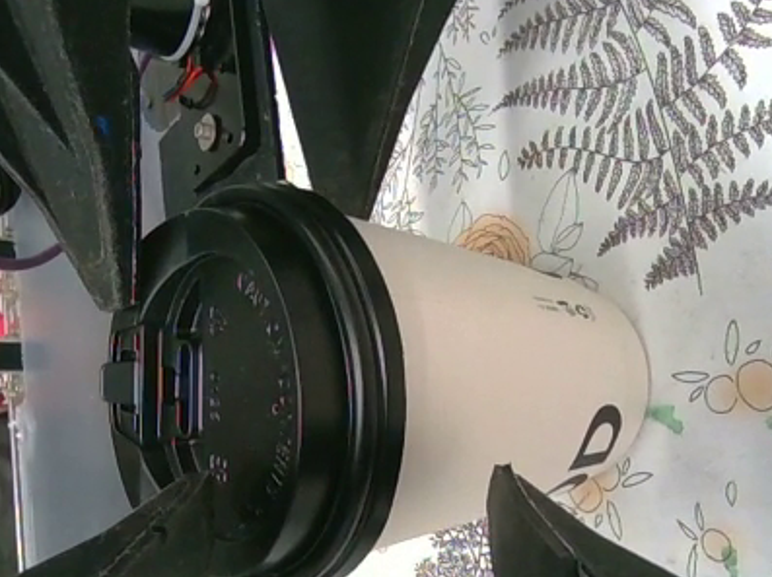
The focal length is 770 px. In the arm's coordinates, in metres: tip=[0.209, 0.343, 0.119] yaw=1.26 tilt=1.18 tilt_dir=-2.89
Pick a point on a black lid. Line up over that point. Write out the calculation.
Black lid: at (255, 372)
Where the gripper would land: (351, 489)
Offset right in the picture ≈ -0.007 m
Offset up in the picture ≈ 0.022 m
Picture right, in the arm's axes = (cos(yaw), sin(yaw)) = (cos(1.26), sin(1.26)) = (0.306, 0.952)
Picture up, in the arm's axes = (-sin(yaw), cos(yaw)) = (-0.952, 0.306)
Move = offset right × picture right + offset up × picture up = -0.007 × (0.306, 0.952) + 0.022 × (-0.952, 0.306) = (-0.023, 0.000) m
Target = tip + move = (0.209, 0.343) + (-0.023, 0.000) = (0.186, 0.343) m
Distance to move = √((-0.023)² + 0.000²) = 0.023 m
Lined up to begin with (within 0.02 m)? 0.023 ≥ 0.02, so no
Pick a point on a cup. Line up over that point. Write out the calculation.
Cup: at (329, 362)
Where the gripper would land: (351, 489)
Offset right in the picture ≈ 0.009 m (measured parallel to the ground, though from here the point appears left of the landing spot)
Offset up in the picture ≈ 0.024 m
Picture right, in the arm's axes = (cos(yaw), sin(yaw)) = (cos(1.26), sin(1.26)) = (0.306, 0.952)
Picture up, in the arm's axes = (-sin(yaw), cos(yaw)) = (-0.952, 0.306)
Move = offset right × picture right + offset up × picture up = 0.009 × (0.306, 0.952) + 0.024 × (-0.952, 0.306) = (-0.020, 0.016) m
Target = tip + move = (0.209, 0.343) + (-0.020, 0.016) = (0.189, 0.359) m
Distance to move = √((-0.020)² + 0.016²) = 0.026 m
Lined up to begin with (within 0.02 m)? 0.026 ≥ 0.02, so no
